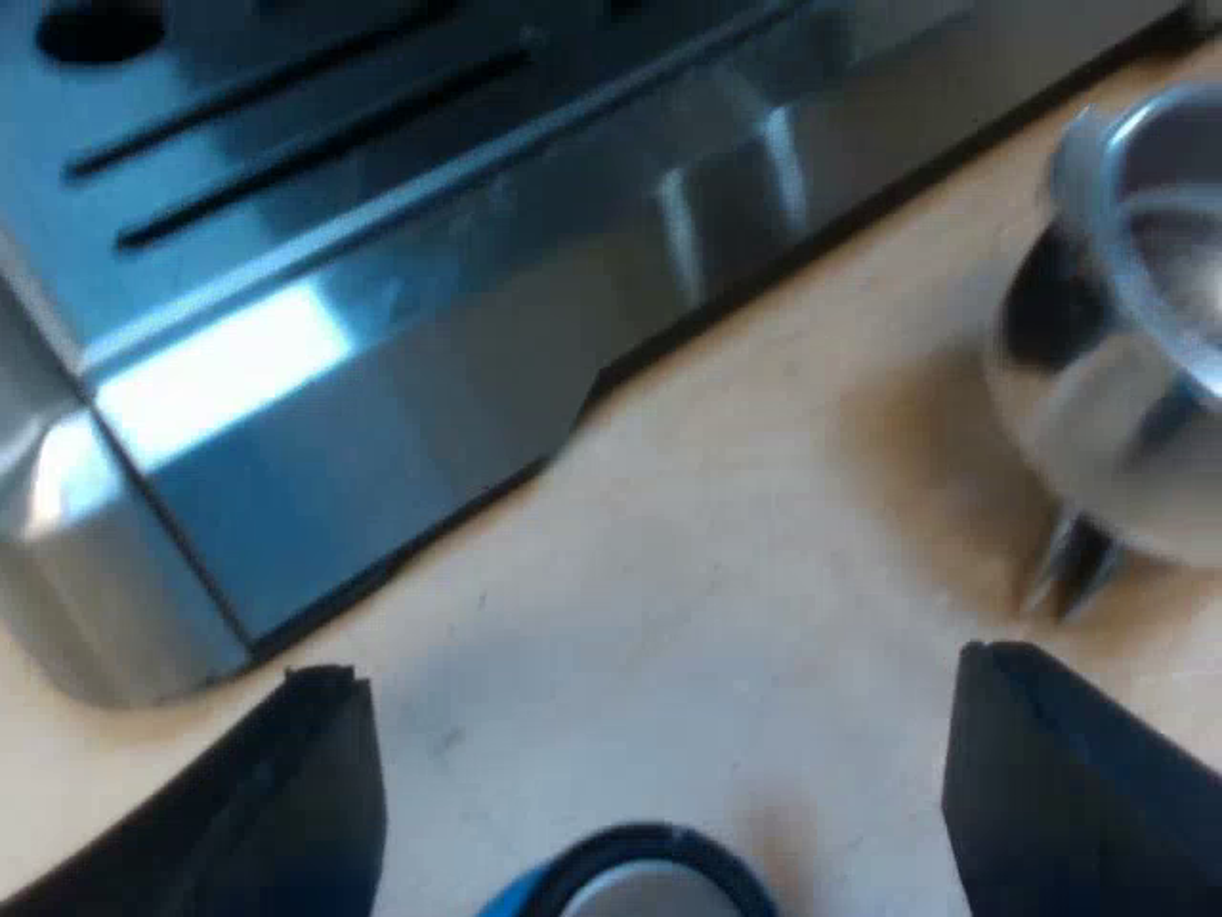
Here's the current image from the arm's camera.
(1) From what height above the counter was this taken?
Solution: Roughly 17.4 cm.
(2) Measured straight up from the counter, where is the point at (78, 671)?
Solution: Roughly 2.7 cm.
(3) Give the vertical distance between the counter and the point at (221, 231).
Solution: Roughly 5.8 cm.
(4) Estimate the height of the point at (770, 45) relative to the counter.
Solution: Roughly 5.5 cm.
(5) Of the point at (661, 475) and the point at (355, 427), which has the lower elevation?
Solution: The point at (661, 475).
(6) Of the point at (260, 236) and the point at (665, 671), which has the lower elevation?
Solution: The point at (665, 671).
